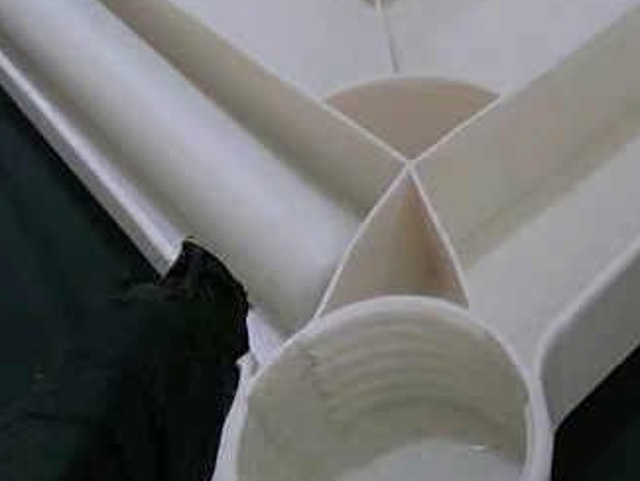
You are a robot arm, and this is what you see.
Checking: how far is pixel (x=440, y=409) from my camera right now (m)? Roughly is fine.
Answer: 0.16 metres
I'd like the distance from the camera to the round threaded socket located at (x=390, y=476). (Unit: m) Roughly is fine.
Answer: 0.16 metres
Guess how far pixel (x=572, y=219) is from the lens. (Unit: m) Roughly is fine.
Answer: 0.20 metres
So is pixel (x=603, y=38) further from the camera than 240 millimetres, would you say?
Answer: nope
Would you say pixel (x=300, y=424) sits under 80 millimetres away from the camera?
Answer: nope
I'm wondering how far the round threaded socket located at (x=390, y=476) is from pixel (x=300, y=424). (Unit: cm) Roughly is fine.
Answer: 2 centimetres
